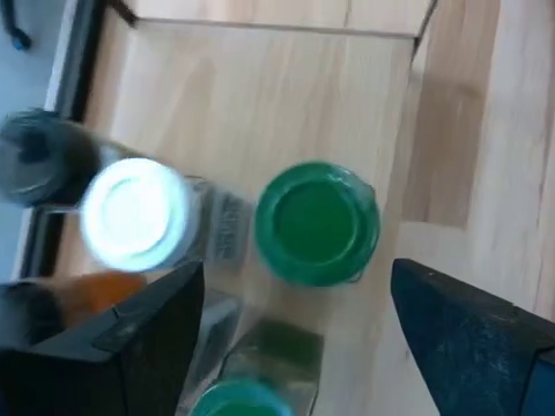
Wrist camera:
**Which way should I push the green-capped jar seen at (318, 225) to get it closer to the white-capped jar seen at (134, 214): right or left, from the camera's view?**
Left

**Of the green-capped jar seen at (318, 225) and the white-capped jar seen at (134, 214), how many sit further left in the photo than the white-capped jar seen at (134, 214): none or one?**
None

